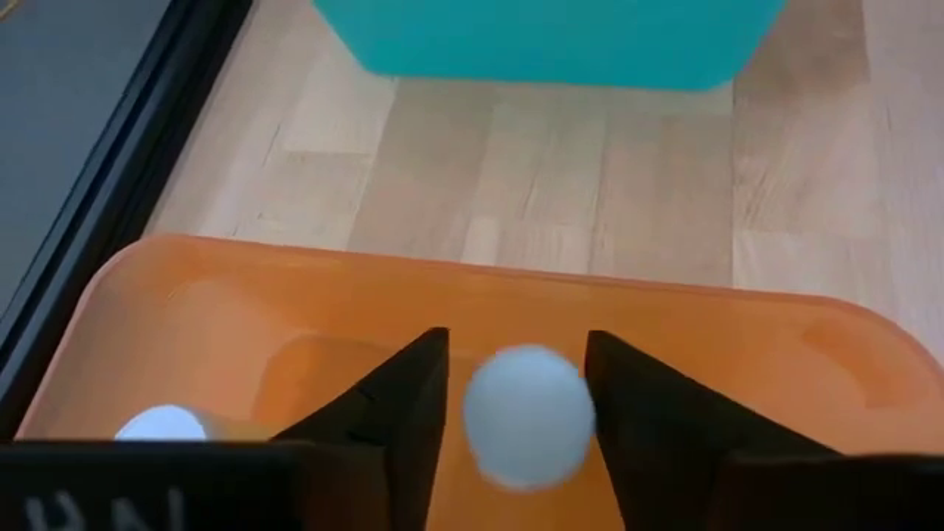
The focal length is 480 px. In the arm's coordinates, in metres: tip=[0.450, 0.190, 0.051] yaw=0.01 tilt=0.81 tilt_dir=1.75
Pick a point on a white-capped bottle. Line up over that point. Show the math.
White-capped bottle: at (528, 415)
Spot straight below the gripper: (520, 353)
Error right in the image ≈ 0.003 m
Error up in the image ≈ -0.016 m
Image right, in the arm's axes = (cos(yaw), sin(yaw)) = (cos(0.01), sin(0.01)) = (1.000, 0.010)
Image up, in the arm's axes = (-sin(yaw), cos(yaw)) = (-0.010, 1.000)
Move = error right × image right + error up × image up = 0.003 × (1.000, 0.010) + (-0.016) × (-0.010, 1.000) = (0.003, -0.016) m
New position = tip + move = (0.450, 0.190) + (0.003, -0.016) = (0.453, 0.174) m
Distance to move = √(0.003² + (-0.016)²) = 0.016 m
Lined up before the move (within 0.02 m)? 0.016 < 0.02, so yes
